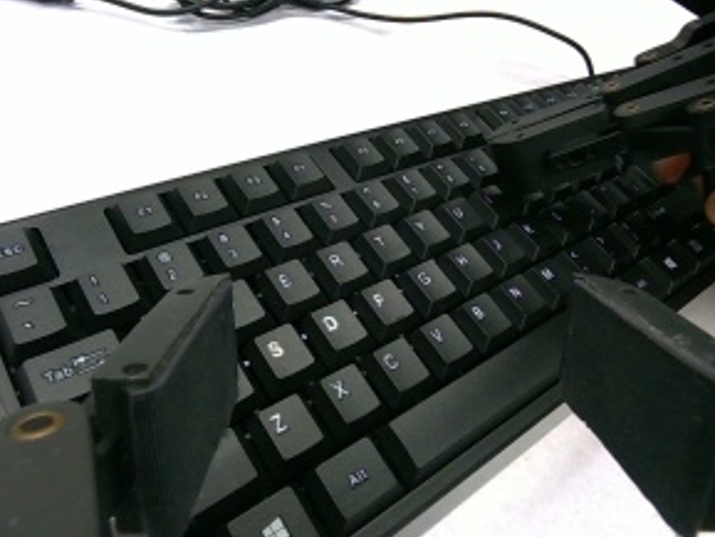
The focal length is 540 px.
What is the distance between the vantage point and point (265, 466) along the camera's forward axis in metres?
0.135

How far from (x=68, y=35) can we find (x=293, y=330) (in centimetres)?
19.1

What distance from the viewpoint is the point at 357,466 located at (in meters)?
0.137

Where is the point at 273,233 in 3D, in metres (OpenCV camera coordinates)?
(-0.027, -0.011, 0.172)

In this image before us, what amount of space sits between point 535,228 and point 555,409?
7.3 centimetres

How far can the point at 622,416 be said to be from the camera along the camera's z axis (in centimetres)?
8.5

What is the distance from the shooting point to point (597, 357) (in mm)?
90

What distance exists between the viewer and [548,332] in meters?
0.181

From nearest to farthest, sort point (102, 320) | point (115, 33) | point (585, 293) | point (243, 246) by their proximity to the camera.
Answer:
point (585, 293)
point (102, 320)
point (243, 246)
point (115, 33)

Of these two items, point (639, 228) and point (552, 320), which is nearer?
point (552, 320)

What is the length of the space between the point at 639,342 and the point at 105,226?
0.478 feet

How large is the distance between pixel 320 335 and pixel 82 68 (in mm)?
171

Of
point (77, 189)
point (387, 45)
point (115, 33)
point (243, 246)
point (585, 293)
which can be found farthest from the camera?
point (387, 45)

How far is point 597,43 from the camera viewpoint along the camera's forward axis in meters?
0.394

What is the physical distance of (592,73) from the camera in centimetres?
33.5

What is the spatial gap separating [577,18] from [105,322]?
418 millimetres

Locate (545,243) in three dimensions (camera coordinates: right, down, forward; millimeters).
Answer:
(72, -9, 207)

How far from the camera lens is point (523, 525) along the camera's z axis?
0.157 m

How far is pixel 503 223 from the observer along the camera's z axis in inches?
8.35

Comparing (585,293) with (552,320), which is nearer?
(585,293)

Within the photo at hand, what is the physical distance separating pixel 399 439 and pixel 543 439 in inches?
2.42

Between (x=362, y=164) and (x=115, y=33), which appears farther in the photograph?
(x=115, y=33)

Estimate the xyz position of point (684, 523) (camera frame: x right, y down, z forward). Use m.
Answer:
(0.044, 0.035, 0.072)
